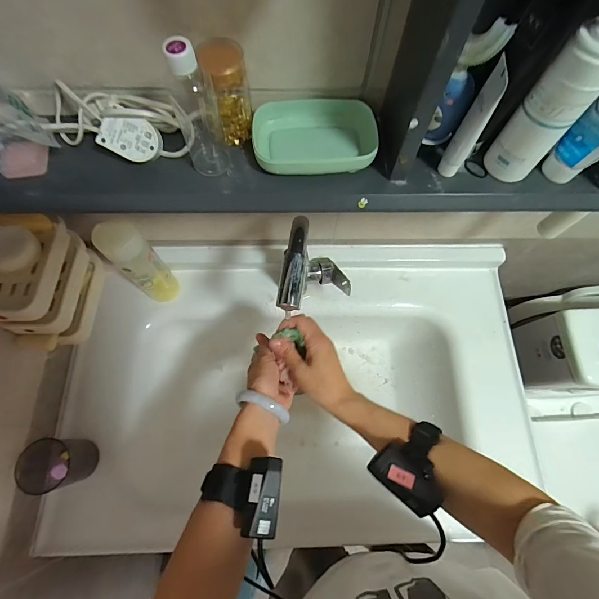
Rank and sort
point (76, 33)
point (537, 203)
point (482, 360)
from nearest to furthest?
point (76, 33)
point (537, 203)
point (482, 360)

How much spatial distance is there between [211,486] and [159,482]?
1.112 feet

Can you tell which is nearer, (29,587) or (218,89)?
(218,89)

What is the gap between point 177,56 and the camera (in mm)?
254

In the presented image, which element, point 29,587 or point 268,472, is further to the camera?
point 29,587

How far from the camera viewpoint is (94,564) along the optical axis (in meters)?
0.629

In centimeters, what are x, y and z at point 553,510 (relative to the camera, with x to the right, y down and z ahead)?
(21.6, 18.0, 29.3)

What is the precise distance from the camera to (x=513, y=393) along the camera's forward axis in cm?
61.1

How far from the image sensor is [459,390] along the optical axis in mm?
635

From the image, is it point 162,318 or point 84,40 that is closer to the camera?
point 84,40

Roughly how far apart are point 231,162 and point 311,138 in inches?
3.64

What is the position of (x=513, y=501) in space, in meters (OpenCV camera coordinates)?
(0.191, 0.180, 0.307)

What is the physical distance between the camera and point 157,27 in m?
0.301

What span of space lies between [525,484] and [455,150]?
12.63 inches

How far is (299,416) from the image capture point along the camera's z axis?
2.290 feet

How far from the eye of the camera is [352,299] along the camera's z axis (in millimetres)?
685

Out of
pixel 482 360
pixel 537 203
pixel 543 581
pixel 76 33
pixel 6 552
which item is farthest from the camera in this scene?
pixel 482 360

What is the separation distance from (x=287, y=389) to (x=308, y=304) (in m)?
0.226

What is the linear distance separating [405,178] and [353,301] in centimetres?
35.1

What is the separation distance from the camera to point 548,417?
0.983m

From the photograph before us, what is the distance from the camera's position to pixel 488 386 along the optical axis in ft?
2.056

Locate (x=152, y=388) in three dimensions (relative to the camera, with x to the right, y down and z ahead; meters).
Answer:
(-0.277, 0.167, 0.648)

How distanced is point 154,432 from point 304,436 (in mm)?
288
